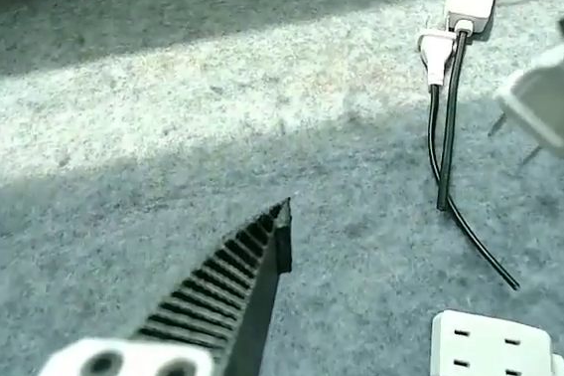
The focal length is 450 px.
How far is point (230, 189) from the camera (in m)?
0.25
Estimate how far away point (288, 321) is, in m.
0.22
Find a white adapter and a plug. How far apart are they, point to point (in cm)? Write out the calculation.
White adapter: pixel (479, 352), depth ≈ 19.3 cm
Plug: pixel (549, 98), depth ≈ 11.5 cm
Gap across the image ≈ 10.0 cm
Depth gap = 19.3 − 11.5 = 7.8 cm
Straight-line distance = √(gap across the image² + depth gap²) = √(10.0² + 7.8²) = 12.7 cm
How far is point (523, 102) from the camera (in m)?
0.12
